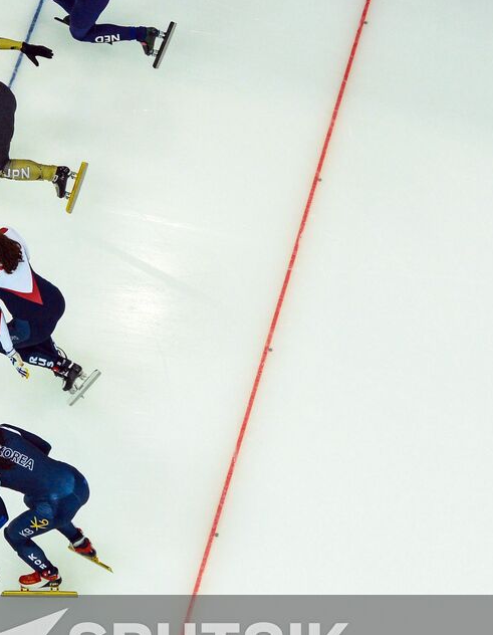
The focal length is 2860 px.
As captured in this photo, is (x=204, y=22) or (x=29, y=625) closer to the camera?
(x=29, y=625)

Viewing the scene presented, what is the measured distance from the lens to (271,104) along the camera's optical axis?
1745 centimetres

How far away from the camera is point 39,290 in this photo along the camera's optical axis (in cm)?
1465

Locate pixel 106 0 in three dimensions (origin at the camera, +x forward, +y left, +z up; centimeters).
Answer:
(1689, 83, 187)

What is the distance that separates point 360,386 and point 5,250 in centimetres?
261

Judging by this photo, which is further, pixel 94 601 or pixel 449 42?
pixel 449 42

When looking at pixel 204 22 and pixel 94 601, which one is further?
pixel 204 22

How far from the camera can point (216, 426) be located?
15.7m

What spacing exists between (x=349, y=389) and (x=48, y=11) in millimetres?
3714

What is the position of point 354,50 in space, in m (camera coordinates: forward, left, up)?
(17.78, -0.67, 1.66)

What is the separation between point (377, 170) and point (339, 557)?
2919mm

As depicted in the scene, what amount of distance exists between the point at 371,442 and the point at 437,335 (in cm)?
88

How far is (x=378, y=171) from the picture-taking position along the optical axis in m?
17.1

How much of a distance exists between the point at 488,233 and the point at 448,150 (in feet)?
2.39

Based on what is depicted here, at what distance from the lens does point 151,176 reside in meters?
17.1

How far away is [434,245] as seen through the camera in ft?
54.7

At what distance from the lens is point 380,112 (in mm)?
17414

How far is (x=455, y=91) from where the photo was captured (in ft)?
57.5

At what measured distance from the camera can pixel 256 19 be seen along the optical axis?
18.0m

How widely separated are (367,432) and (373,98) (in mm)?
2674

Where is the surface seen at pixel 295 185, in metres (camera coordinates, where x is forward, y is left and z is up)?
(17.00, -0.29, 0.78)
